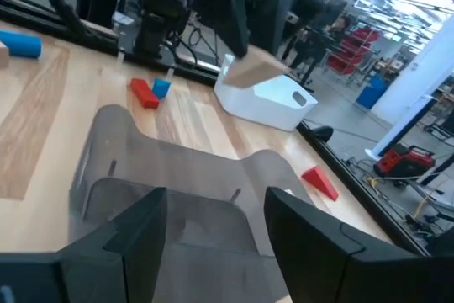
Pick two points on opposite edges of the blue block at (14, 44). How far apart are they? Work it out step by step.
Real span ~ 3.1 cm
Edge pixels: (13, 54), (17, 33)
Span in pixels = sqrt((17 - 13)**2 + (54 - 33)**2) = 21 px
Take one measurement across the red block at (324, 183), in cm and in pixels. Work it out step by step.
Real span ~ 6.1 cm
Edge pixels: (307, 170), (336, 192)
Span in pixels = sqrt((336 - 307)**2 + (192 - 170)**2) = 36 px
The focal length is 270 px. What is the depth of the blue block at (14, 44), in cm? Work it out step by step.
Distance from the camera = focal length * real span / span in pixels = 270 * 3.1 / 21 = 39.9 cm
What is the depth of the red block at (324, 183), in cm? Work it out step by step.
Distance from the camera = focal length * real span / span in pixels = 270 * 6.1 / 36 = 45.8 cm
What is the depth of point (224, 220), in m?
0.301
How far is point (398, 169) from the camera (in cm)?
302.2
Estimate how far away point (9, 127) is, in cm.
28.6
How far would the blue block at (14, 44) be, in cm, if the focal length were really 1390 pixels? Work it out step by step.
Distance from the camera = focal length * real span / span in pixels = 1390 * 3.1 / 21 = 205.2 cm
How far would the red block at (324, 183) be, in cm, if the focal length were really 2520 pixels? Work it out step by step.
Distance from the camera = focal length * real span / span in pixels = 2520 * 6.1 / 36 = 427.0 cm
